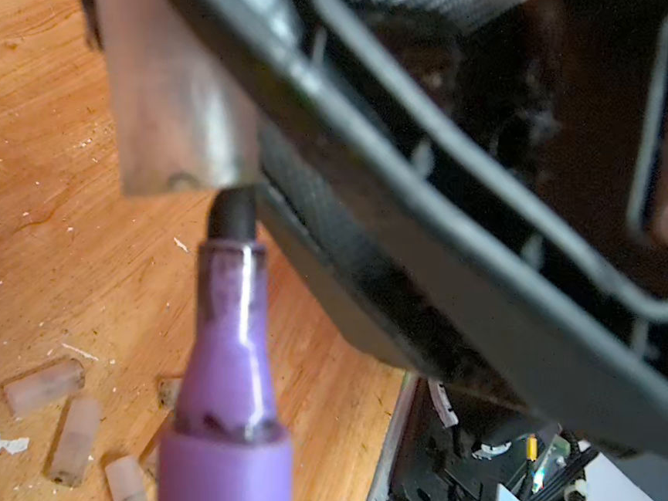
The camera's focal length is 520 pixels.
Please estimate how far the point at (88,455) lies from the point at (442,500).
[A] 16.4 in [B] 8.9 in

B

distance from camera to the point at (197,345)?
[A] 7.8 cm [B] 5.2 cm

B

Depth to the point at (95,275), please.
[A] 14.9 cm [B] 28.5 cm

B

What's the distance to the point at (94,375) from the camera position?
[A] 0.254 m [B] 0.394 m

A

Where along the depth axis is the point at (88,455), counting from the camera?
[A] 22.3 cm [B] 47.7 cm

A

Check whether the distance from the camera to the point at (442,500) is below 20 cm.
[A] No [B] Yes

A

